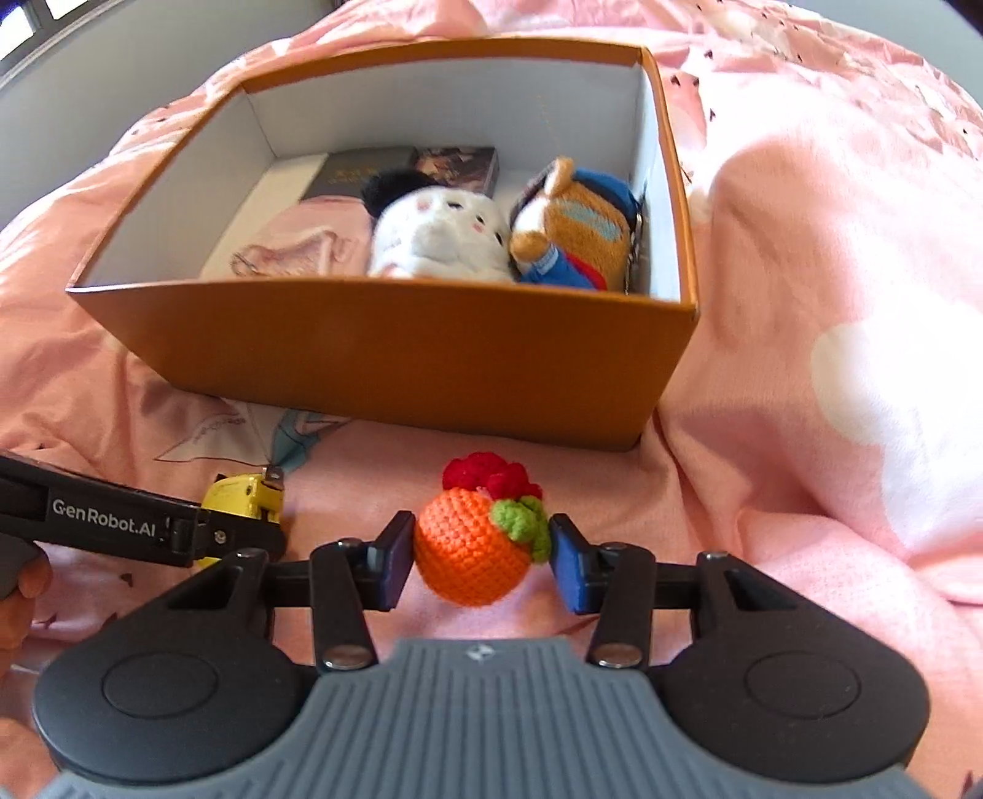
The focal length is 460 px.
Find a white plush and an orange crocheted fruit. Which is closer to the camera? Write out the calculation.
White plush: at (438, 231), depth ≈ 20.0 cm
Orange crocheted fruit: at (469, 562), depth ≈ 11.8 cm
Compare the depths: 11.8 < 20.0
Closer: orange crocheted fruit
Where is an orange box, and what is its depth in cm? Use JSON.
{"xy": [568, 367], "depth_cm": 16.5}
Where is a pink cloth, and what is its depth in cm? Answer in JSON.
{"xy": [814, 439], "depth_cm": 15.1}
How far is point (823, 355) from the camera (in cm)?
15.6
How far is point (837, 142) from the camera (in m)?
0.193
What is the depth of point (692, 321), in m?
0.128
